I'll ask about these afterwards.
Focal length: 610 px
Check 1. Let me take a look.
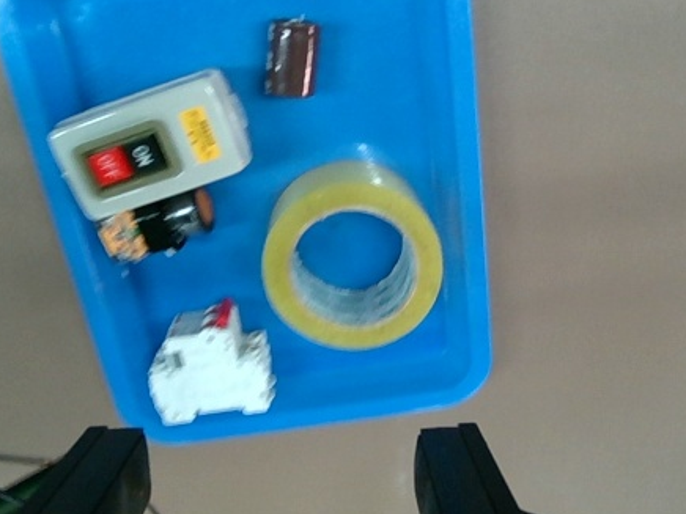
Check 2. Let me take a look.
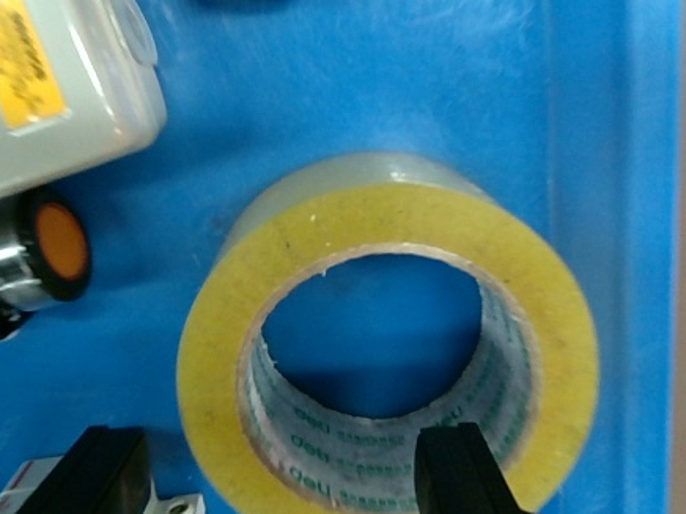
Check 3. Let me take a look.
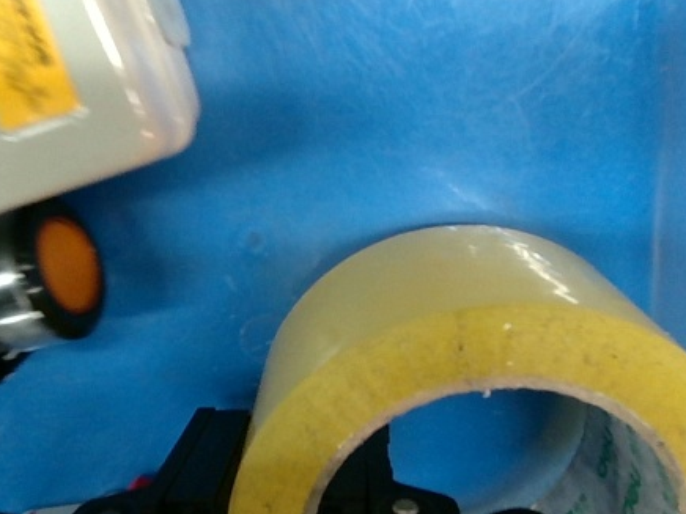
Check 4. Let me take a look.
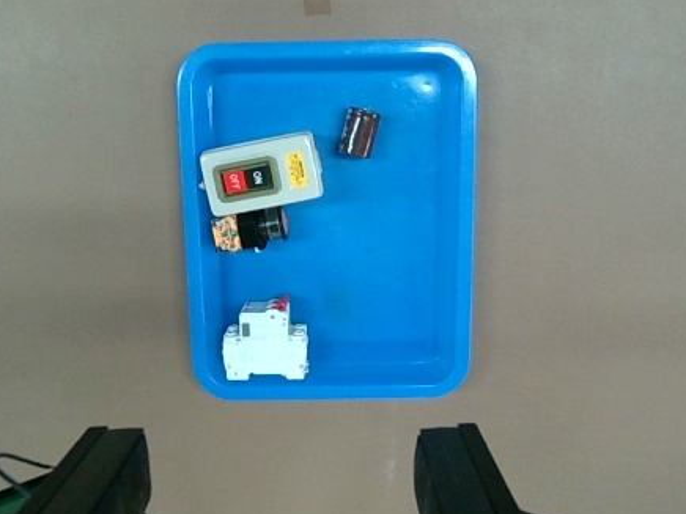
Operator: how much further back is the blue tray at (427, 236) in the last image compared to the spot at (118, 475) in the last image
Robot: approximately 17.0 in
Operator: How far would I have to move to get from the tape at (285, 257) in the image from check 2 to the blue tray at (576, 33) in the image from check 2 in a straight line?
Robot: approximately 4.1 in
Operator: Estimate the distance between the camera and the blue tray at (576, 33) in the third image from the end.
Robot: approximately 6.7 in
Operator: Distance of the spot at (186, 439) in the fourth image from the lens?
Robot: approximately 24.7 in
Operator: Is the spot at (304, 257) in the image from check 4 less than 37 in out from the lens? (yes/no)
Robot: yes
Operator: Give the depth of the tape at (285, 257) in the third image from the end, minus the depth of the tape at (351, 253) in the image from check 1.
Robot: -10.8 in
